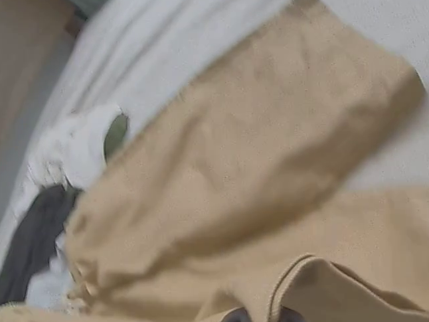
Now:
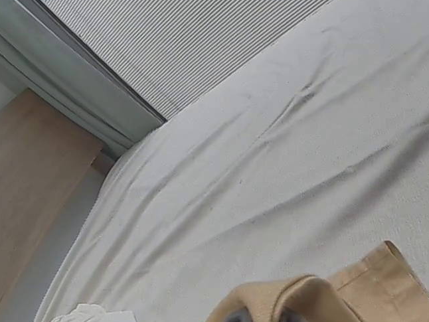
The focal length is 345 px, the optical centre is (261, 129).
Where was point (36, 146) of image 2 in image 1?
[12, 10]
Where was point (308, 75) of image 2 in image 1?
out of view
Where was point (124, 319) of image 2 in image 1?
[110, 109]
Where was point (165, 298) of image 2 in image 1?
[144, 84]
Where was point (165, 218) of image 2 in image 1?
[140, 37]
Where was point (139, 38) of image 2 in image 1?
out of view
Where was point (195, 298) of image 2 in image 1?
[168, 72]
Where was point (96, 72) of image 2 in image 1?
out of view
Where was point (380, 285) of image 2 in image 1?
[299, 15]
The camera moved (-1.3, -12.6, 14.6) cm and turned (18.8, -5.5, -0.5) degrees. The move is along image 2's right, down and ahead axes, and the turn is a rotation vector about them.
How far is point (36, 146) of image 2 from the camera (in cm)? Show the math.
Match in image 1: (12, 10)
Lens distortion: too large to triangulate
Depth by eye ≈ 111.7 cm
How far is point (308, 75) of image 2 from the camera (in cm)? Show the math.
Match in image 1: out of view, so can't triangulate
Depth by eye ≈ 65.2 cm
